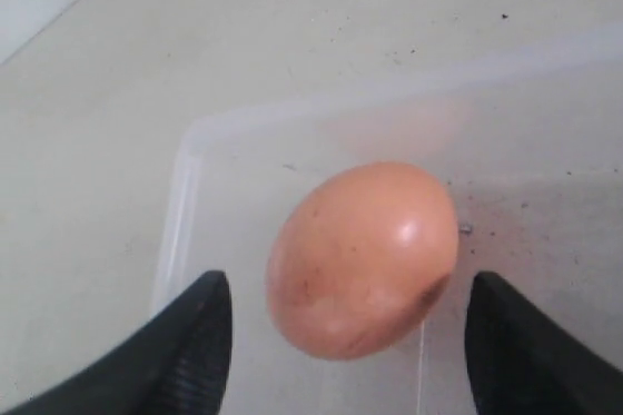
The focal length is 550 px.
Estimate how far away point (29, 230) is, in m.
0.37
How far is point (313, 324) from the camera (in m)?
0.12
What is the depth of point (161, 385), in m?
0.08
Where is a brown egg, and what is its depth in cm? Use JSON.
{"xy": [364, 253], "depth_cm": 12.1}
